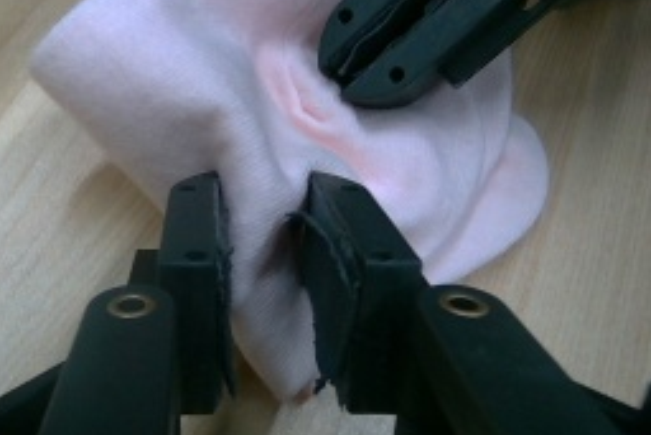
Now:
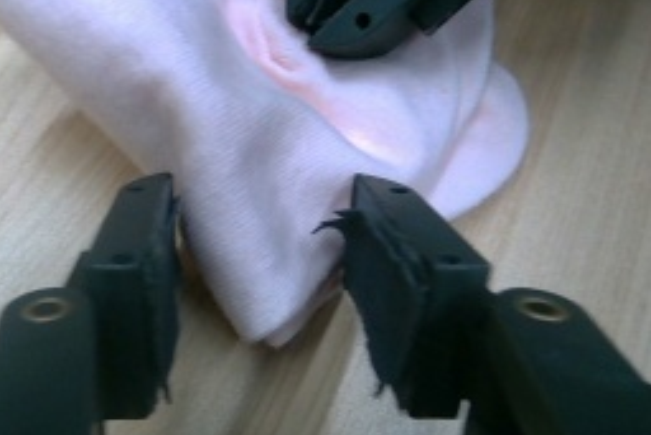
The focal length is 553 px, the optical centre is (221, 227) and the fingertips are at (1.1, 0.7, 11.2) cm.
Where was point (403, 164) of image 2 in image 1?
[432, 212]
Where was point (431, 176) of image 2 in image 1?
[458, 224]
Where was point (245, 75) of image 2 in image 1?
[278, 123]
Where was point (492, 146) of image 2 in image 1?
[515, 194]
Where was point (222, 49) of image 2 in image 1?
[258, 97]
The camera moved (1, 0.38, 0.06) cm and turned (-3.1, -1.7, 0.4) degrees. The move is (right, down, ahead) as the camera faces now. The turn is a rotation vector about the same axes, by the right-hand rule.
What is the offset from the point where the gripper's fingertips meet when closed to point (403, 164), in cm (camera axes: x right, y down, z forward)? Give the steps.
Same point in image 1: (432, 212)
Lens distortion: small
Corrected for the turn = (432, 212) rotated by (3.1, 1.7, -0.4) degrees = (451, 180)
Shift in x = 451 - 403 = 48 px
Pixels from centre = 451 - 221 = 230 px
Depth = (focal length × move right - pixels from centre × move ahead) / shift = (553 × 1 - 230 × 0.06) / 48 = (553 - 13.8) / 48 = 539.2 / 48 = 11.2 cm
Right of the camera = (x - centre x) × depth / focal length = (403 - 221) × 11.2 / 553 = 3.7 cm
Down from the camera = (y - centre y) × depth / focal length = (164 - 227) × 11.2 / 553 = -1.3 cm
Offset = (right, down, depth) - fingertips = (3.7, -1.3, 11.2) - (1.1, 0.7, 11.2) = (2.6, -2.0, 0.0) cm
Between the fingers? no
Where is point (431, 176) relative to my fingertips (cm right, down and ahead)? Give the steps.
Same point in image 1: (458, 224)
Lens distortion: small
Corrected for the turn = (458, 224) rotated by (3.1, 1.7, -0.4) degrees = (478, 192)
Shift in x = 478 - 431 = 47 px
Pixels from centre = 478 - 221 = 257 px
Depth = (focal length × move right - pixels from centre × move ahead) / shift = (553 × 1 - 257 × 0.06) / 47 = (553 - 15.42) / 47 = 537.58 / 47 = 11.4 cm
Right of the camera = (x - centre x) × depth / focal length = (431 - 221) × 11.4 / 553 = 4.3 cm
Down from the camera = (y - centre y) × depth / focal length = (176 - 227) × 11.4 / 553 = -1.1 cm
Offset = (right, down, depth) - fingertips = (4.3, -1.1, 11.4) - (1.1, 0.7, 11.2) = (3.2, -1.8, 0.2) cm
Between the fingers? maybe
